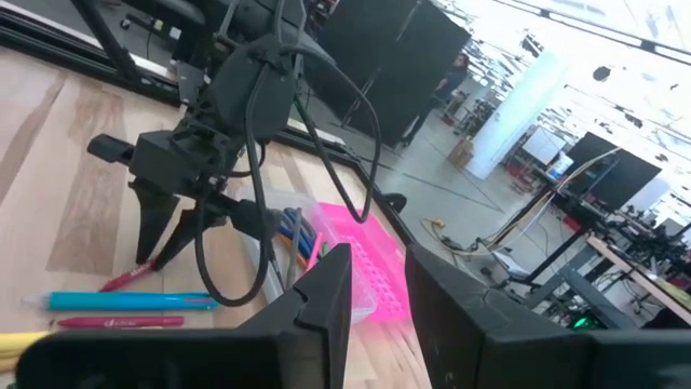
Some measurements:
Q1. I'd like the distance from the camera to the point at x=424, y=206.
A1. roughly 365.9 cm

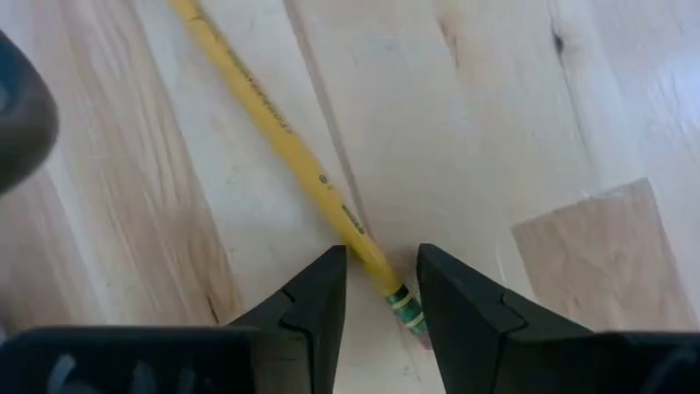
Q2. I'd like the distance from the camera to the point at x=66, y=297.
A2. roughly 10.7 cm

